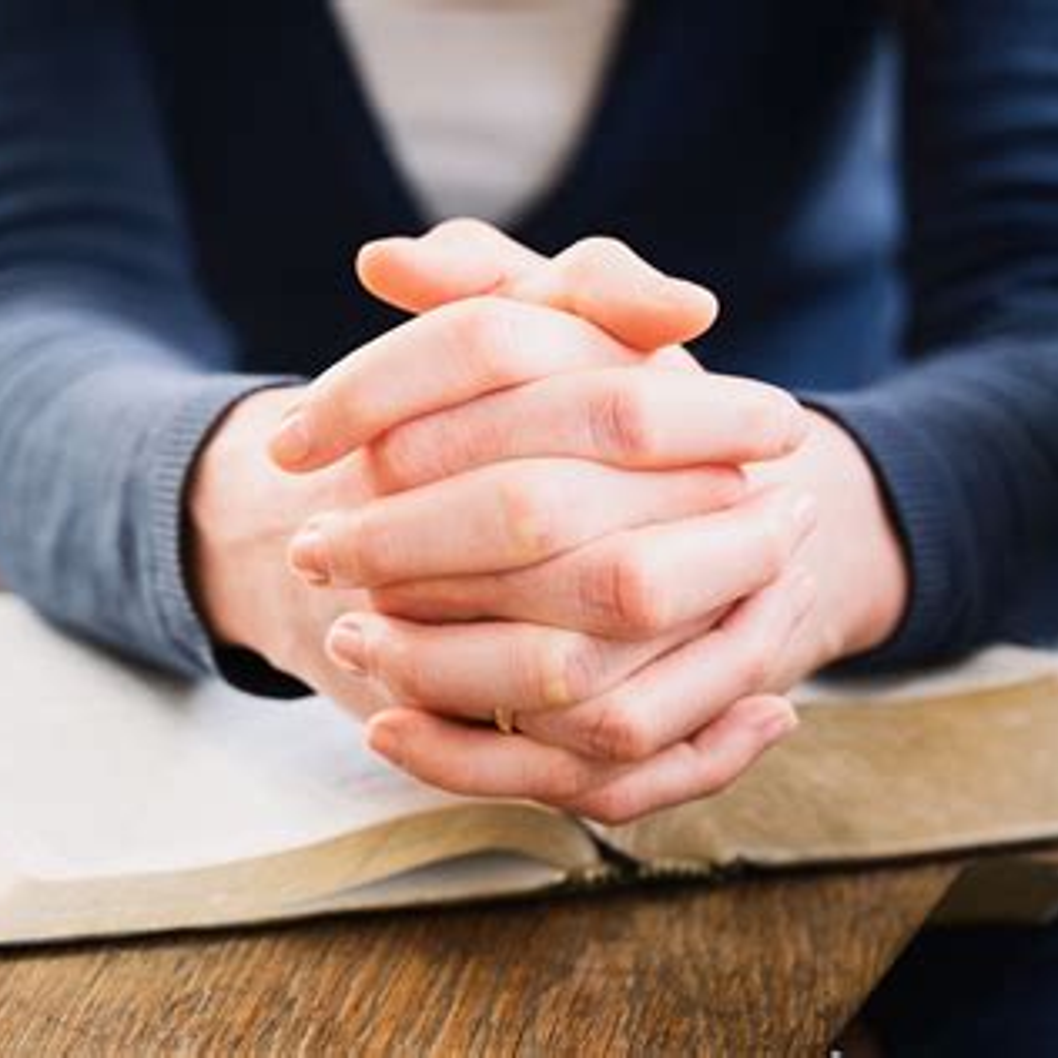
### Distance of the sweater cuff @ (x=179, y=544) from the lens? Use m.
About 0.816 m.

